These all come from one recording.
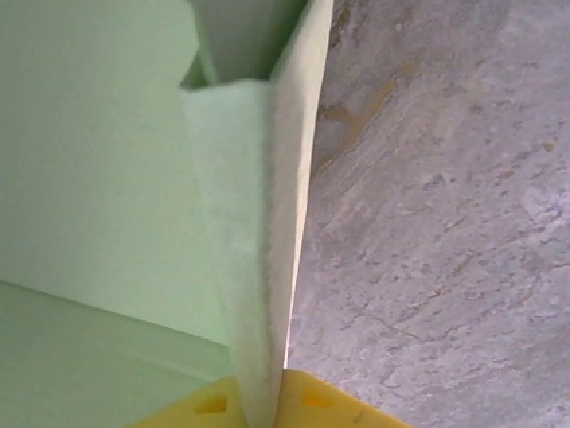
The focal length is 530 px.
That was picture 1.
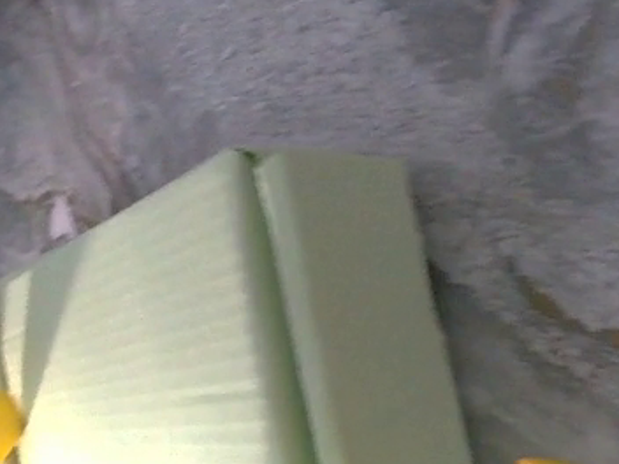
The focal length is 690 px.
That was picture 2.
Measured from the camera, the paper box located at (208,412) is 126 mm away.
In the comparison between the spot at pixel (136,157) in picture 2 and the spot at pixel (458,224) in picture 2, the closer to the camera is the spot at pixel (458,224) in picture 2.
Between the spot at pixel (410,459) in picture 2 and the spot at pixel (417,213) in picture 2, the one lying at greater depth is the spot at pixel (417,213) in picture 2.
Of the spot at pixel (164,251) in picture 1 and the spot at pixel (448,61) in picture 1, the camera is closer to the spot at pixel (448,61) in picture 1.
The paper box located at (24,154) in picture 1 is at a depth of 128 mm.
